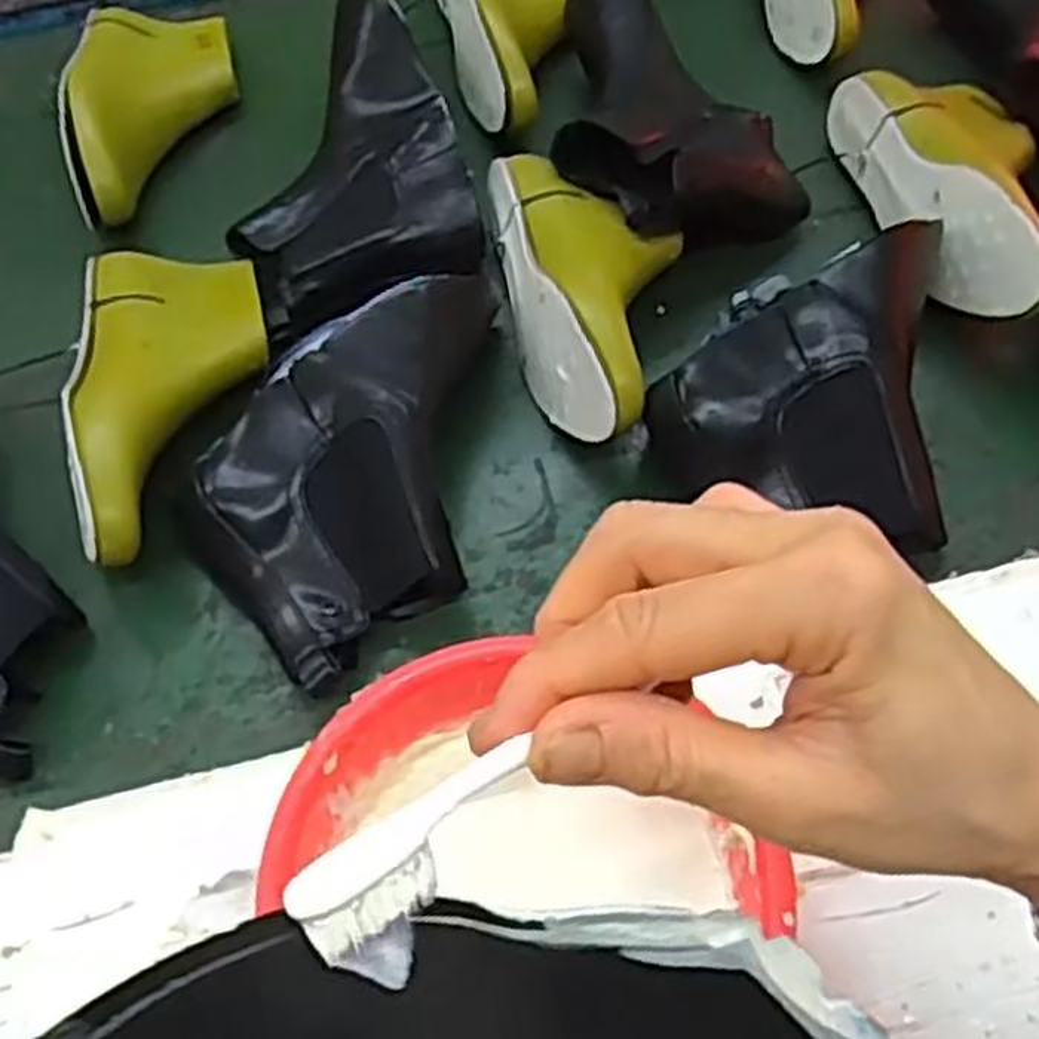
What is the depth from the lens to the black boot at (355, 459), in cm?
59.6
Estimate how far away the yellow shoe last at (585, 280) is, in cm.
66.0
